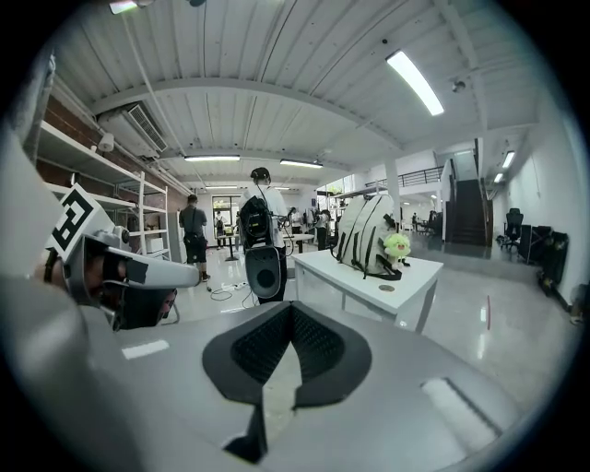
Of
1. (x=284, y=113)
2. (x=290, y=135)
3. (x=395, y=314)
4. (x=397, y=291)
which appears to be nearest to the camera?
(x=395, y=314)

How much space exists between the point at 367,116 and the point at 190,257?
414.2 centimetres

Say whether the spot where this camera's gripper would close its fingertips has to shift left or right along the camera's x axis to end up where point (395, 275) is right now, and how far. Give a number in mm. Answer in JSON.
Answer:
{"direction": "right", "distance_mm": 428}

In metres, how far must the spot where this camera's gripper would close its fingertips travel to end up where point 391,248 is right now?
0.554

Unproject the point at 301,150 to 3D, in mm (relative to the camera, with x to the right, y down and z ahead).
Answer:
(231, -2118, 3225)

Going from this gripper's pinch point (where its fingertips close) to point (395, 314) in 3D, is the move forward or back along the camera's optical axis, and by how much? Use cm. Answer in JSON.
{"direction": "forward", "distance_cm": 20.9}

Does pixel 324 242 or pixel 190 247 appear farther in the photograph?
pixel 324 242

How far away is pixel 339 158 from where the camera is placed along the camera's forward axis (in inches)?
141.71

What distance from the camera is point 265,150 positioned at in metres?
3.115

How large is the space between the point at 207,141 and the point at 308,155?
251.4 centimetres

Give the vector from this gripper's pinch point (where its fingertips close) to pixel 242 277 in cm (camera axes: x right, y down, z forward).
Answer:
(-97.0, 79.8, 245.3)

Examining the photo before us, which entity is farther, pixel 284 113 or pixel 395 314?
pixel 284 113

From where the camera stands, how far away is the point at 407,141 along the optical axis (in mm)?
2401

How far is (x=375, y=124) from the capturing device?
2.087 meters

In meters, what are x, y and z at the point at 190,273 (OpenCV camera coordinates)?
(-0.115, 0.045, 0.132)

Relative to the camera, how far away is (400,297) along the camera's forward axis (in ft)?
1.162

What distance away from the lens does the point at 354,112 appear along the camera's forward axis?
1838mm

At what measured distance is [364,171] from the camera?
12.211 ft

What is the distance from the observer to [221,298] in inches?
70.47

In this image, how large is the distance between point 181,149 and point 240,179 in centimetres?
238.2

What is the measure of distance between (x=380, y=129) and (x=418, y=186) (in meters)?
2.107

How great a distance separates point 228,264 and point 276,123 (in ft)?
11.057

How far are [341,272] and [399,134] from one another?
11.734 feet

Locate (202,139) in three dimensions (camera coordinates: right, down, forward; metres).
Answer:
(-1.875, -1.950, 2.242)

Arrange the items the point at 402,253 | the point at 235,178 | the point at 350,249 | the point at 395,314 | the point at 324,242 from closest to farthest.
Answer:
the point at 395,314, the point at 402,253, the point at 350,249, the point at 324,242, the point at 235,178

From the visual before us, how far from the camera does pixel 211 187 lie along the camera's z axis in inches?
170.93

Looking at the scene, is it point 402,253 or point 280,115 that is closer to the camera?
point 402,253
